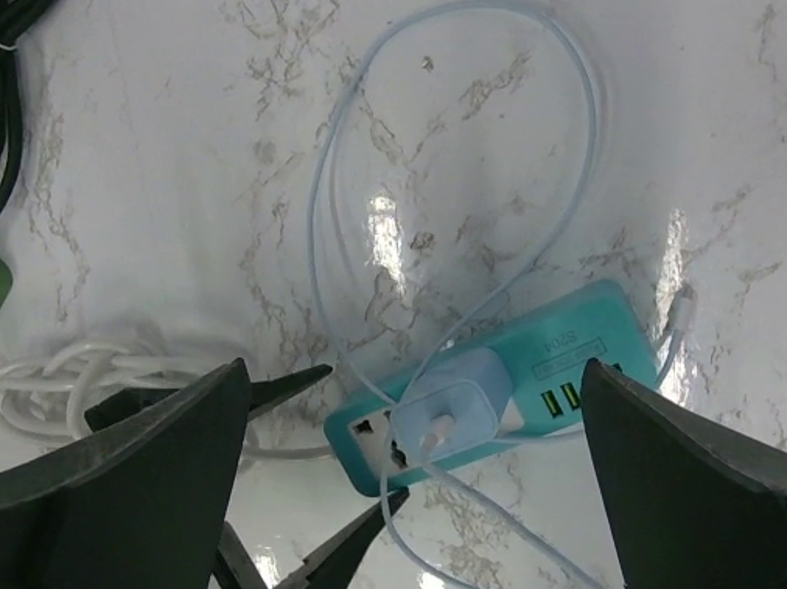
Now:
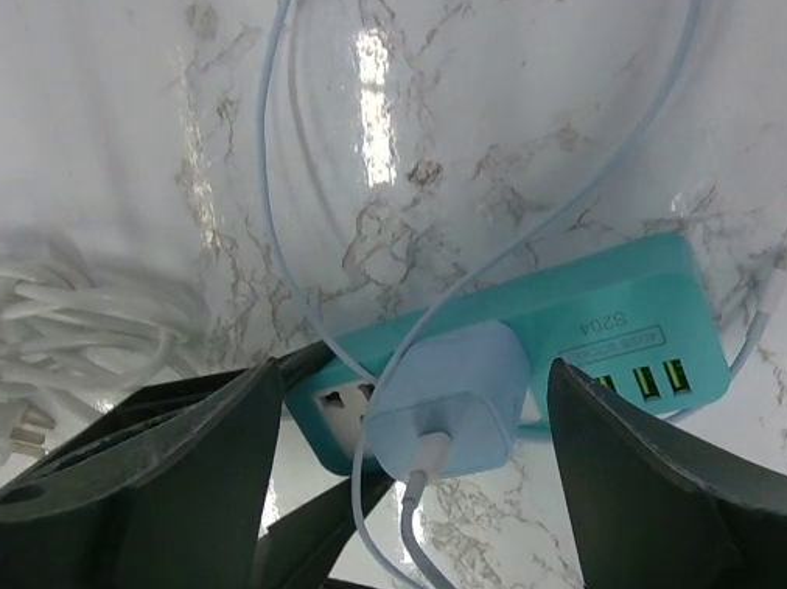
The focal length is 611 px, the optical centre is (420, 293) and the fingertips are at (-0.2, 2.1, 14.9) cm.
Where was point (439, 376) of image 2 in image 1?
[443, 379]
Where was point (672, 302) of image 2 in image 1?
[608, 319]
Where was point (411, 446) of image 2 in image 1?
[424, 428]
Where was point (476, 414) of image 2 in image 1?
[473, 400]
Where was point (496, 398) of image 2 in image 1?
[487, 392]
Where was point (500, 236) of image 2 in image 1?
[480, 282]
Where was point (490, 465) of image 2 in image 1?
[486, 441]
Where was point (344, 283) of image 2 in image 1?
[367, 333]
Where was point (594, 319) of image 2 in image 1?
[554, 338]
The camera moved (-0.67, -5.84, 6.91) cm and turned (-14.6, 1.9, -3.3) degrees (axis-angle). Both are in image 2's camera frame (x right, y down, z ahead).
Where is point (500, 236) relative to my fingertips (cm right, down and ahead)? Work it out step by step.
In image 1: (480, 282)
Lens distortion: small
Without the rotation = (480, 282) rotated by (14.6, -1.9, 3.3) degrees = (467, 125)
Disparity in y = 125 - 236 = -111 px
Pixels from centre = 125 - 293 = -168 px
Depth = (focal length * move down - pixels from centre * move ahead) / disparity = (611 * (-5.84) - (-168) * 6.91) / (-111) = (-3568.24 - (-1160.88)) / (-111) = -2407.36 / (-111) = 21.7 cm
Right of the camera = (x - centre x) * depth / focal length = (500 - 420) * 21.7 / 611 = 2.8 cm
Down from the camera = (y - centre y) * depth / focal length = (236 - 293) * 21.7 / 611 = -2.0 cm
From the fingertips = (right, down, depth) - fingertips = (2.8, -2.0, 21.7) - (-0.2, 2.1, 14.9) = (3.0, -4.1, 6.8) cm
If I closed now, would that point be between the fingertips? no
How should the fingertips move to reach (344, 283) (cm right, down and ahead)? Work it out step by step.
In image 1: (367, 333)
Lens distortion: small
Without the rotation = (367, 333) rotated by (14.6, -1.9, 3.3) degrees = (348, 172)
Disparity in y = 172 - 283 = -111 px
Pixels from centre = 172 - 293 = -121 px
Depth = (focal length * move down - pixels from centre * move ahead) / disparity = (611 * (-5.84) - (-121) * 6.91) / (-111) = (-3568.24 - (-836.11)) / (-111) = -2732.13 / (-111) = 24.6 cm
Right of the camera = (x - centre x) * depth / focal length = (344 - 420) * 24.6 / 611 = -3.1 cm
Down from the camera = (y - centre y) * depth / focal length = (283 - 293) * 24.6 / 611 = -0.4 cm
From the fingertips = (right, down, depth) - fingertips = (-3.1, -0.4, 24.6) - (-0.2, 2.1, 14.9) = (-2.9, -2.5, 9.7) cm
If I closed now, would that point be between the fingertips? no
